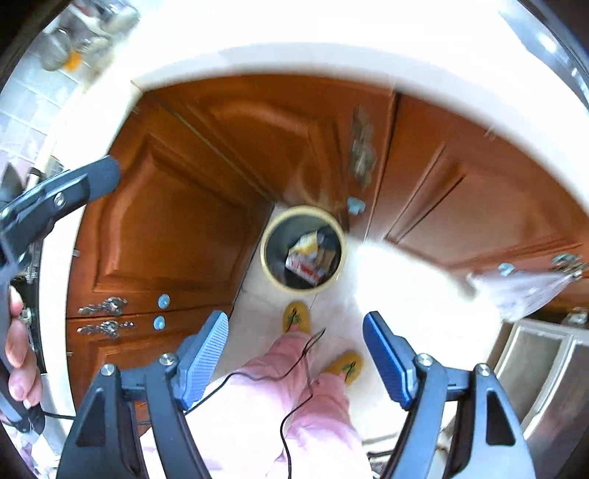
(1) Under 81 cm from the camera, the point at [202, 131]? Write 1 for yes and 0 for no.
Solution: 1
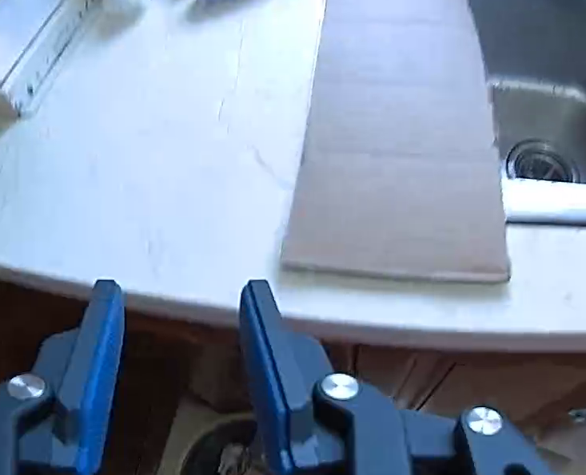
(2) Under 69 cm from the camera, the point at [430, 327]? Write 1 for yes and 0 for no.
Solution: 1
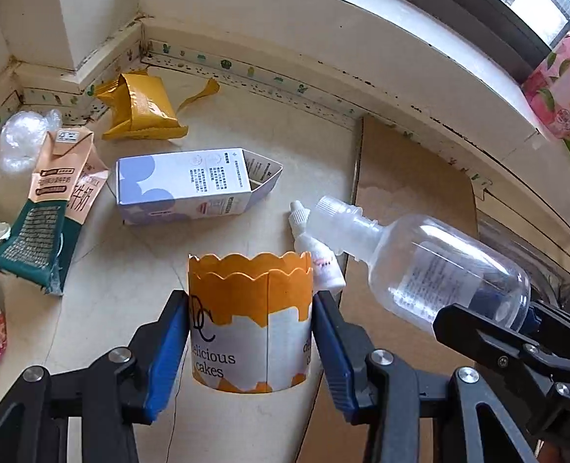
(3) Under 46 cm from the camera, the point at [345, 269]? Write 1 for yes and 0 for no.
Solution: 1
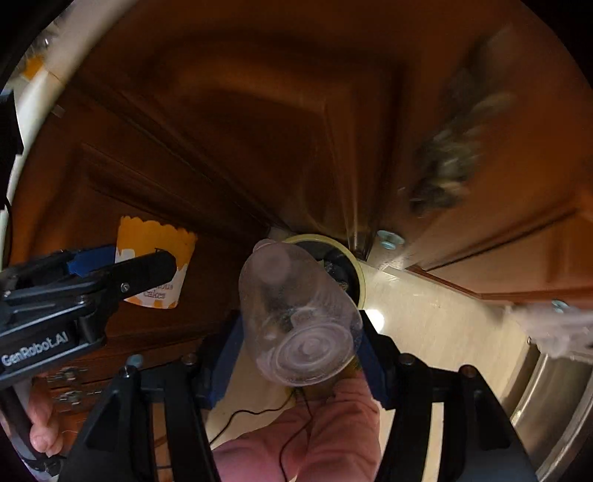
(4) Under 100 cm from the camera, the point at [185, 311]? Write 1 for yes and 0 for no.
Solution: 1
